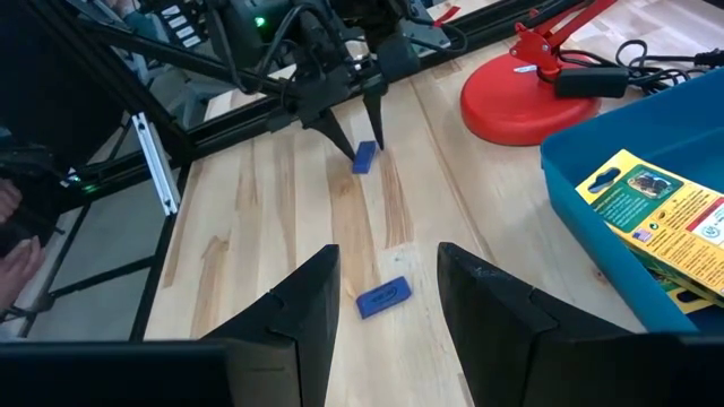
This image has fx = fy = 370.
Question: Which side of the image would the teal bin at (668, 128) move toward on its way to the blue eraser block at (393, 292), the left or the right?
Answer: left

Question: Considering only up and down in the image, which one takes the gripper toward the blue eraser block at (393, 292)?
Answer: down

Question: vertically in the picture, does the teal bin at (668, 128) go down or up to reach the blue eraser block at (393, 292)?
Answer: down

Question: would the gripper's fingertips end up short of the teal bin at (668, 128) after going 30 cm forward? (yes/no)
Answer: no

